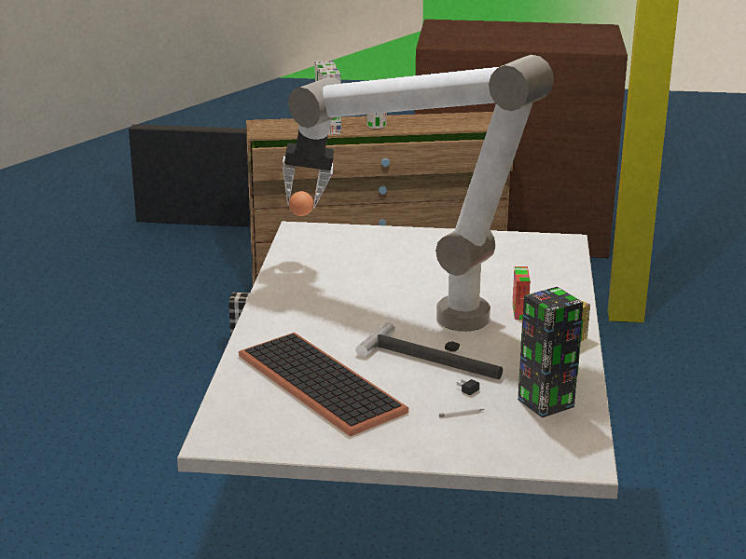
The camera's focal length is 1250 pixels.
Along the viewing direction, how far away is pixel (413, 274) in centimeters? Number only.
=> 274
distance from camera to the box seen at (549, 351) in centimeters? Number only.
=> 215
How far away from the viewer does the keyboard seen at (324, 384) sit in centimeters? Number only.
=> 228
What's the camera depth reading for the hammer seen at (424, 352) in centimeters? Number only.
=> 238
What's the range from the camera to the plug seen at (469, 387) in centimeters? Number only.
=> 227
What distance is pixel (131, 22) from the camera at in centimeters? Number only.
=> 595
